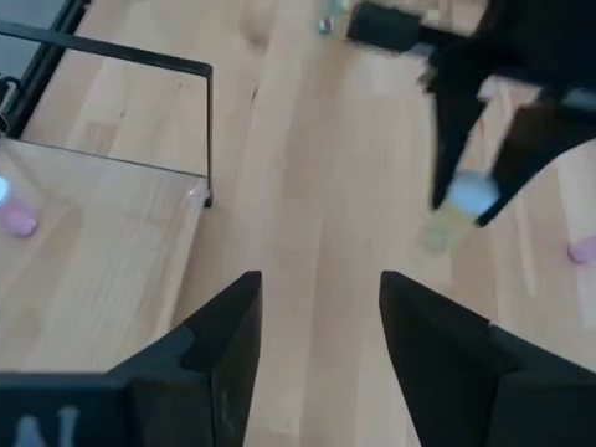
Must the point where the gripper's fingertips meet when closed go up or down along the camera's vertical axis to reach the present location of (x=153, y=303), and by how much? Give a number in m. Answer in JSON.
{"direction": "down", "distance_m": 0.046}

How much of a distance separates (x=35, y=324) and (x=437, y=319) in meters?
0.319

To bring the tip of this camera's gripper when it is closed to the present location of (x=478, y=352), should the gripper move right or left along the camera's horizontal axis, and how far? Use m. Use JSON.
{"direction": "right", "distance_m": 0.024}

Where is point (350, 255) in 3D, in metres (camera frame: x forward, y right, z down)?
(0.415, 0.053, 0.032)

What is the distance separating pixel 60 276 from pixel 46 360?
2.56 inches

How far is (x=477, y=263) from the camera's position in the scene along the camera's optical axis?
43.6cm

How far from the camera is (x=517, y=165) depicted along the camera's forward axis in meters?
0.222

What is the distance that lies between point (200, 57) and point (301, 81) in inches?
5.05

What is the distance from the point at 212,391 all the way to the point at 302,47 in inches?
20.95

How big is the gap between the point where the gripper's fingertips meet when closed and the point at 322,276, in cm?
29.3

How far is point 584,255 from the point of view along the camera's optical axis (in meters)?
0.444

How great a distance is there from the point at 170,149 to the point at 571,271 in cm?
45.5

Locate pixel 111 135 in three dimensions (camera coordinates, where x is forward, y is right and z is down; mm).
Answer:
(426, -203, -95)

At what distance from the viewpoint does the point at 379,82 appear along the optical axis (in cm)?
52.4

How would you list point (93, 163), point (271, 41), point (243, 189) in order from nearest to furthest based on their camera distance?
1. point (93, 163)
2. point (243, 189)
3. point (271, 41)

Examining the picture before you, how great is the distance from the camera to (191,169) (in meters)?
0.425

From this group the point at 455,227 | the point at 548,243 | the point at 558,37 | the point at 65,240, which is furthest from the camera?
the point at 548,243

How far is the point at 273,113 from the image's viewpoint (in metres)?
0.474

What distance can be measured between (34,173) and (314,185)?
0.890 feet

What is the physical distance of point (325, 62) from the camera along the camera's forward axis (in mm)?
523

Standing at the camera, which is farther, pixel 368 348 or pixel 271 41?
pixel 271 41

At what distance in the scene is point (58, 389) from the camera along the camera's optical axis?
3.4cm

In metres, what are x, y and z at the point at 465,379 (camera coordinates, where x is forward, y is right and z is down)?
(0.068, 0.027, 0.026)

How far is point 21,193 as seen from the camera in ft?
1.102

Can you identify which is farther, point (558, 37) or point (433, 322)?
point (558, 37)

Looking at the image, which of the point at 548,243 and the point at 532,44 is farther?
the point at 548,243

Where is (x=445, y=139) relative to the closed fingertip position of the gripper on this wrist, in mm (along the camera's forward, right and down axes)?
(112, 75, -63)
